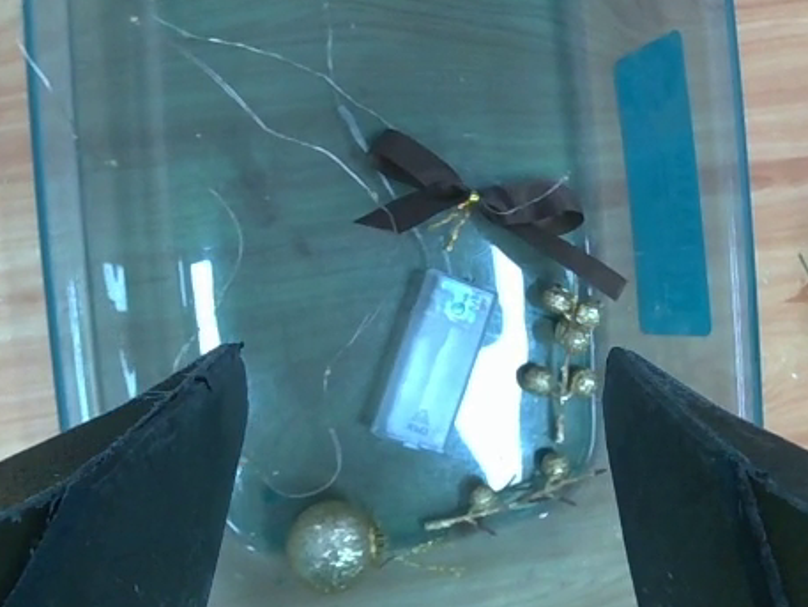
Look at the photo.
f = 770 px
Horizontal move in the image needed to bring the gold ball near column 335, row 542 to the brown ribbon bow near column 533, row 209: right.
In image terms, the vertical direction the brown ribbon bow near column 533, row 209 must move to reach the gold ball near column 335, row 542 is down.
